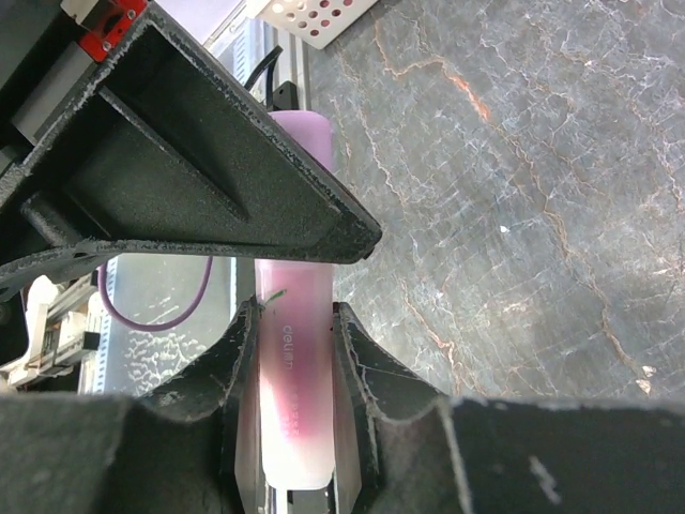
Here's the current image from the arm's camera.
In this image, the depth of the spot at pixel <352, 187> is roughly 0.395 m.
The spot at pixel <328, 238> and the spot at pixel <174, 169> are 0.044 m apart.
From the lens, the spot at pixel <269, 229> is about 0.122 m away.
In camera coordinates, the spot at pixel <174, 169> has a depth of 0.119 m.
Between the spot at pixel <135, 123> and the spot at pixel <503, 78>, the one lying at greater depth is the spot at pixel <503, 78>.
